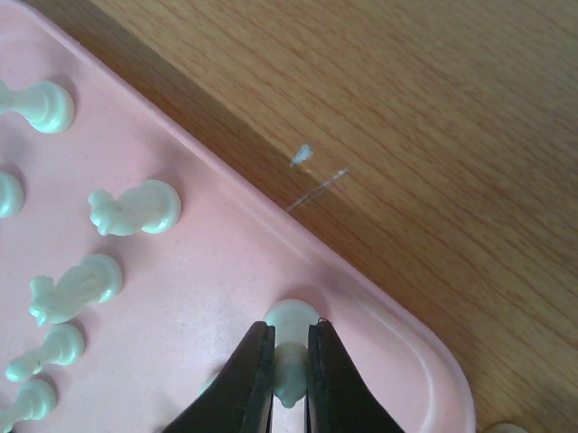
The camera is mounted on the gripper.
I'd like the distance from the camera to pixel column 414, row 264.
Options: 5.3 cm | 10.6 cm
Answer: 10.6 cm
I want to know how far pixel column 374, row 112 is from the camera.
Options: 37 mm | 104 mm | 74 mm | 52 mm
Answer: 104 mm
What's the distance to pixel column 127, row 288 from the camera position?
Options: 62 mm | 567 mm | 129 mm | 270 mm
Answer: 129 mm
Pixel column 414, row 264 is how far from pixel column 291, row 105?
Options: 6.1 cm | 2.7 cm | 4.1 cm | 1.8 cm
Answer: 6.1 cm
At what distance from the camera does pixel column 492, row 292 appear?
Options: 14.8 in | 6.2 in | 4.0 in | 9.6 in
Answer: 4.0 in
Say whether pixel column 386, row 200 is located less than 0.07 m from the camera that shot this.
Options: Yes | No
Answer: No
